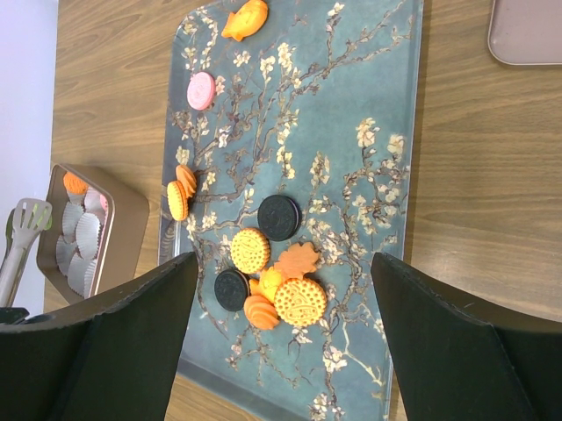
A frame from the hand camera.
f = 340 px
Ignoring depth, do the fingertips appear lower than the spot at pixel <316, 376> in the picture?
No.

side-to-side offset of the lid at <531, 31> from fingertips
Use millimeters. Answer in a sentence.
The lateral offset of the lid at <531, 31> from the gripper fingertips is 173 millimeters right.

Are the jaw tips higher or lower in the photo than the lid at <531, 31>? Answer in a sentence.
The jaw tips are lower in the photo.

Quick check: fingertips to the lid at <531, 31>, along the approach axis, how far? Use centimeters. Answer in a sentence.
Looking down the gripper's axis, the fingertips are behind the lid at <531, 31> by 16.5 centimeters.

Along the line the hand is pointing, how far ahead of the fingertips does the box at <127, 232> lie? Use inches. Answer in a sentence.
The approach depth from the fingertips to the box at <127, 232> is about 7.6 inches.

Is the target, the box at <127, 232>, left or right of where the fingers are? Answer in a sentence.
Measured against the claw, the box at <127, 232> lies left.

